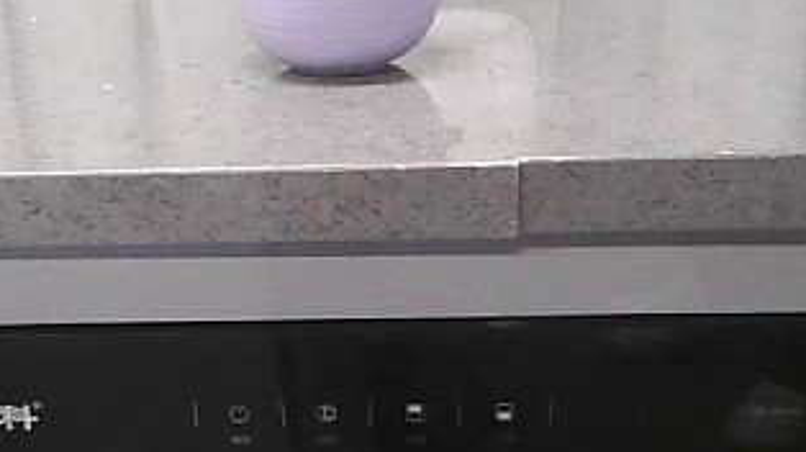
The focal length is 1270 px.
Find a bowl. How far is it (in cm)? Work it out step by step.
Pixel: (337, 14)
Edges: (240, 14), (435, 14)
Size in pixels = 435 - 240 = 195 px
Real size: about 11.6 cm
Distance from the camera = focal length * real size / size in pixels = 1270 * 11.6 / 195 = 75.5 cm
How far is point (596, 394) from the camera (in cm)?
67.1
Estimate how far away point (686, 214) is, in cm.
61.9
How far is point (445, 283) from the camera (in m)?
0.652
